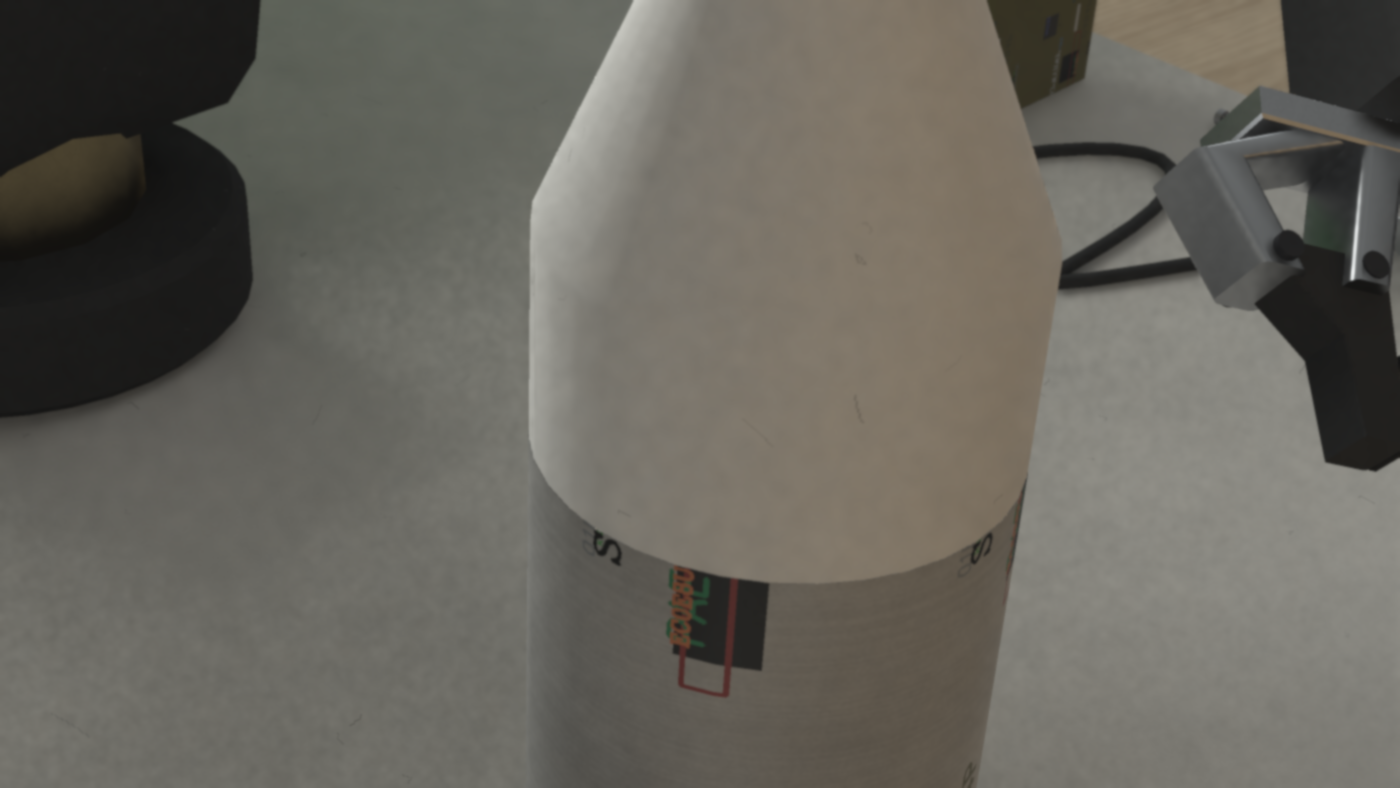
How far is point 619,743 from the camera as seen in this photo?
0.308 m

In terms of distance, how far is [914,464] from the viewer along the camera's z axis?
10.90 inches

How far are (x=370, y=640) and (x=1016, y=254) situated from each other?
0.882 ft

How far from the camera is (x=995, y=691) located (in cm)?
49.7

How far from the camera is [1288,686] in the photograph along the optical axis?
0.505 metres

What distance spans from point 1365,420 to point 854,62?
0.100 metres

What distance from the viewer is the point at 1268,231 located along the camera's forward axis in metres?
0.307

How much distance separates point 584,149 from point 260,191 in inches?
17.33

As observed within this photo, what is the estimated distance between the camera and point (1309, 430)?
604mm

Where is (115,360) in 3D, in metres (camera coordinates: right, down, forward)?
(-0.163, -0.009, 0.577)

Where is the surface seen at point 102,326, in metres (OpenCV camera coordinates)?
(-0.165, -0.019, 0.569)

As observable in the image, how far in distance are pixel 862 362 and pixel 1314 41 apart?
0.421 feet

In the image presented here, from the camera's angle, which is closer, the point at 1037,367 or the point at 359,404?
the point at 1037,367

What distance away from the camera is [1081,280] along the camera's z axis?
0.666 m

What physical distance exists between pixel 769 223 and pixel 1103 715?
0.870ft

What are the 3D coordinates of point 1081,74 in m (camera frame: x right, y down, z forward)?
(0.149, -0.125, 0.809)

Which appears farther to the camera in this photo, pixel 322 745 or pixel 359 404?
pixel 359 404

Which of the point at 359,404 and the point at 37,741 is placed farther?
the point at 359,404

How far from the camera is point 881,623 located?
0.290 metres

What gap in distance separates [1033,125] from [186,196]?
0.322 meters

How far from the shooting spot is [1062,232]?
2.302ft

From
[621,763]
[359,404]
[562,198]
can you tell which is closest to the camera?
[562,198]

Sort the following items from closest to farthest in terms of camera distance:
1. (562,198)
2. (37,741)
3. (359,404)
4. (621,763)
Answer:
(562,198) < (621,763) < (37,741) < (359,404)
